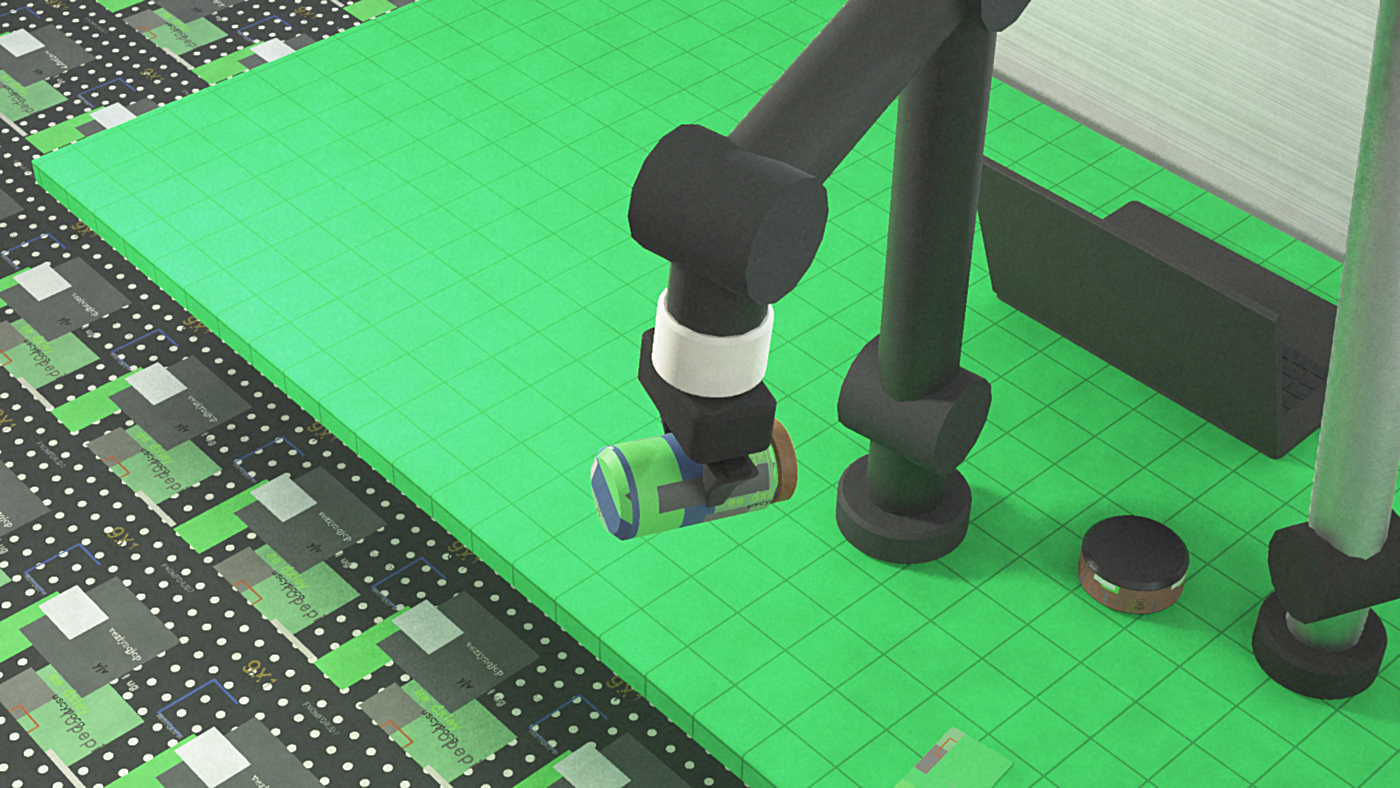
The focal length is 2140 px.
### Determine whether the can is narrower than 0.2 m. Yes or no?
yes

### Please report the distance between the lens and the laptop. Use metres. Tell me briefly.
Estimated at 1.8 m.

### The can or the jar, which one's closer? Answer in a sentence.
I'd say the jar.

